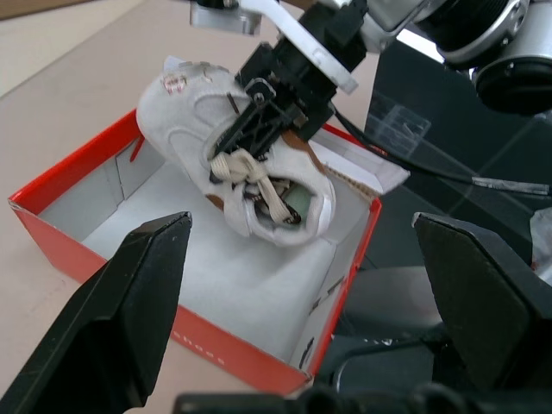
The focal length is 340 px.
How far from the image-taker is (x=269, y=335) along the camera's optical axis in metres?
0.256

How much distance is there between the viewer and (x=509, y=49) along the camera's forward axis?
24.3cm

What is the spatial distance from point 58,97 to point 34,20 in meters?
0.158

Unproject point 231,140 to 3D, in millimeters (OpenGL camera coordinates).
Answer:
(-28, 42, -214)

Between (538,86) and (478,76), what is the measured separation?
0.135 feet

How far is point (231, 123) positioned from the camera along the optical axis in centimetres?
21.7

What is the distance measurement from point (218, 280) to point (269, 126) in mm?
132

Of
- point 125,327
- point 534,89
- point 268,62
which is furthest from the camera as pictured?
point 534,89

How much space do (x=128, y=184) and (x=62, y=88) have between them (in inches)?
6.69

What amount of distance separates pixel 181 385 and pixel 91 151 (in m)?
0.171

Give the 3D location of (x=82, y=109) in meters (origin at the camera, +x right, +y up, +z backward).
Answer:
(-0.203, 0.102, -0.352)

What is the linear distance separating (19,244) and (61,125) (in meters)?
0.136

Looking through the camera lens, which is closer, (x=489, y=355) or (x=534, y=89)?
(x=489, y=355)

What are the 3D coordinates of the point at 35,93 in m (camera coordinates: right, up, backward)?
(-0.253, 0.120, -0.353)

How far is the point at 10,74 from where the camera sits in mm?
361

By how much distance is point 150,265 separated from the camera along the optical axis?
0.237 feet

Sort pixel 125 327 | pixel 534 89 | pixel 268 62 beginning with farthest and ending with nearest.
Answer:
pixel 534 89 > pixel 268 62 > pixel 125 327

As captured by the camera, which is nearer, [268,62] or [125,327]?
[125,327]

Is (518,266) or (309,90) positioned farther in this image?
(309,90)

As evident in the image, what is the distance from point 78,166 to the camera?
0.750ft

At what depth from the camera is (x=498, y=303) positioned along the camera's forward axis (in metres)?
0.067

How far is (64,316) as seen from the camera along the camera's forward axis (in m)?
0.061

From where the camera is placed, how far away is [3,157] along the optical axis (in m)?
0.297
